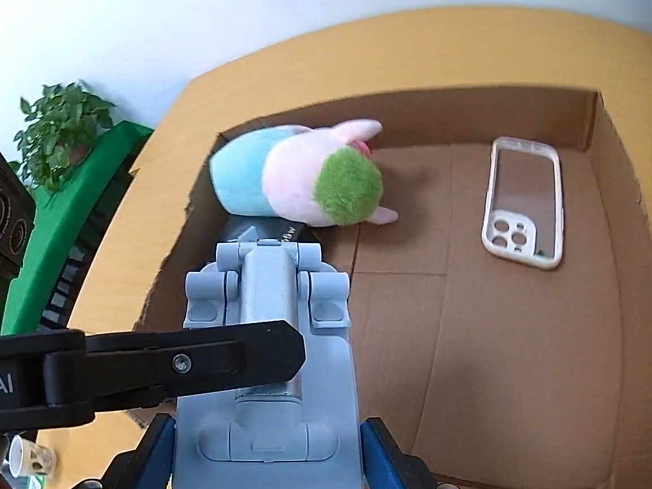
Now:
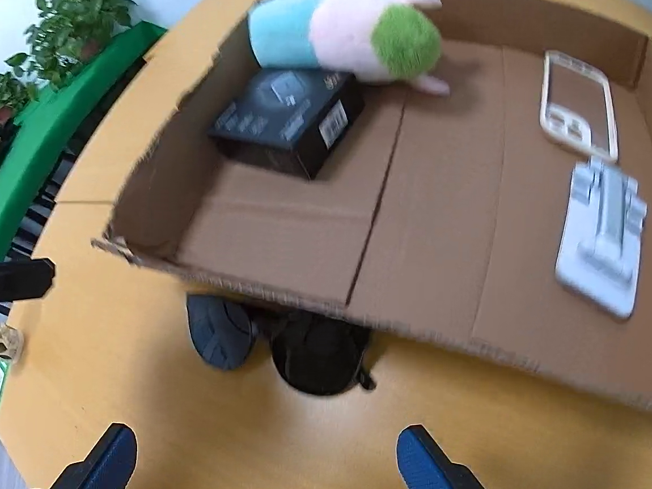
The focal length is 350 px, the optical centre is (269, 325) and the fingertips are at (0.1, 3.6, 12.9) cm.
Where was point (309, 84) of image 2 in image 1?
[269, 238]
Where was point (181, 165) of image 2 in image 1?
[173, 322]
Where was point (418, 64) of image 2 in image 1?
[360, 213]
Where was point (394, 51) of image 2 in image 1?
[336, 206]
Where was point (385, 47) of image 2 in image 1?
[327, 203]
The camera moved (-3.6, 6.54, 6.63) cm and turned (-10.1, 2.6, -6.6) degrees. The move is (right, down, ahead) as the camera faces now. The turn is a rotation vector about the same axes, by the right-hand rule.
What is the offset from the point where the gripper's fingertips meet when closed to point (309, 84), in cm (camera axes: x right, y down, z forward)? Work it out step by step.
In image 1: (269, 238)
Lens distortion: too large to triangulate
Depth by eye ≈ 24.0 cm
Right of the camera ≈ 3.3 cm
Down from the camera ≈ -20.2 cm
Offset = (right, down, depth) - fingertips = (3.3, -20.2, 24.0) - (0.1, 3.6, 12.9) = (3.2, -23.8, 11.1) cm
Would closing now pinch that exact spot? no
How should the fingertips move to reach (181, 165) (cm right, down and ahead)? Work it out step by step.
In image 1: (173, 322)
Lens distortion: too large to triangulate
Depth by eye ≈ 28.4 cm
Right of the camera ≈ -7.9 cm
Down from the camera ≈ -14.4 cm
Offset = (right, down, depth) - fingertips = (-7.9, -14.4, 28.4) - (0.1, 3.6, 12.9) = (-8.0, -18.0, 15.5) cm
Would closing now pinch that exact spot? no
